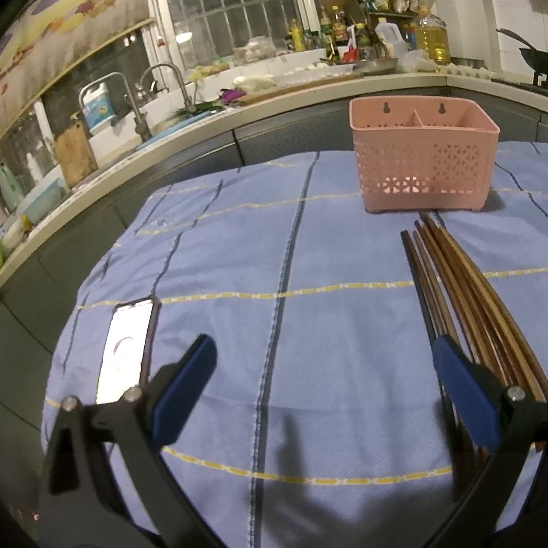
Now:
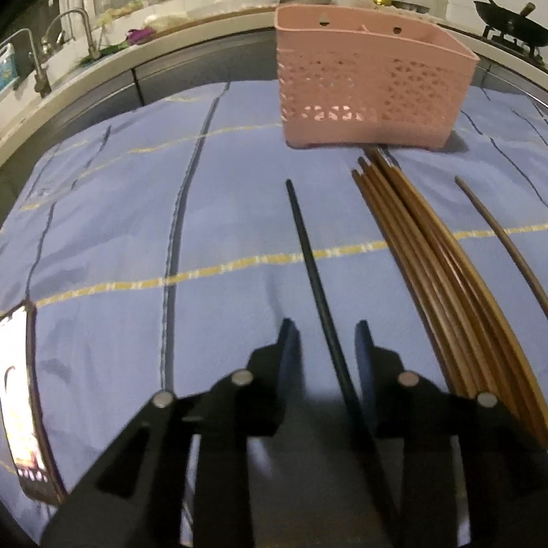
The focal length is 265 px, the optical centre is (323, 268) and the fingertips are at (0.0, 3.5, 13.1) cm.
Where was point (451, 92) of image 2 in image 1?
[482, 164]
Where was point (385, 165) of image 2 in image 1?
[433, 226]
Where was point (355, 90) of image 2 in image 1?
[410, 170]
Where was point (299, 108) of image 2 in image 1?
[372, 186]
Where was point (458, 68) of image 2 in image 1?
[485, 144]
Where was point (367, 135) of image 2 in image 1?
[422, 202]
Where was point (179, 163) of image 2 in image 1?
[286, 219]
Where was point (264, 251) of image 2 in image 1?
[346, 281]
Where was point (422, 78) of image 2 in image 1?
[458, 156]
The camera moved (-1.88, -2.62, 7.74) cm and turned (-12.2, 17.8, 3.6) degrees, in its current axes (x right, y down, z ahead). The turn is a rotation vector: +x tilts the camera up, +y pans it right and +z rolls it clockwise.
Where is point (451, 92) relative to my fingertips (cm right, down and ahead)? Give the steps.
In image 1: (482, 164)
Lens distortion: large, but it mostly cancels out here
Corrected for the turn = (482, 164) rotated by (12.2, -17.8, -3.6) degrees = (388, 103)
Parallax in x = 388 - 451 = -63 px
Pixels from centre = 388 - 323 = 65 px
Depth = (focal length * move right - pixels from centre * move ahead) / parallax = (265 * (-1.88) - 65 * 7.74) / (-63) = (-498.2 - 503.1) / (-63) = -1001.3 / (-63) = 15.9 cm
Right of the camera: about 10.2 cm
Down from the camera: about -14.1 cm
Offset = (right, down, depth) - fingertips = (10.2, -14.1, 15.9) - (0.0, 3.5, 13.1) = (10.2, -17.6, 2.8) cm
Would closing now pinch that exact spot? no
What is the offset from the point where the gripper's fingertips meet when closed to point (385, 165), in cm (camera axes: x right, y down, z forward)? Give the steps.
In image 1: (433, 226)
Lens distortion: too large to triangulate
Depth: about 18.7 cm
Right of the camera: about 4.7 cm
Down from the camera: about -7.8 cm
Offset = (right, down, depth) - fingertips = (4.7, -7.8, 18.7) - (0.0, 3.5, 13.1) = (4.7, -11.3, 5.6) cm
Would closing now pinch that exact spot? no
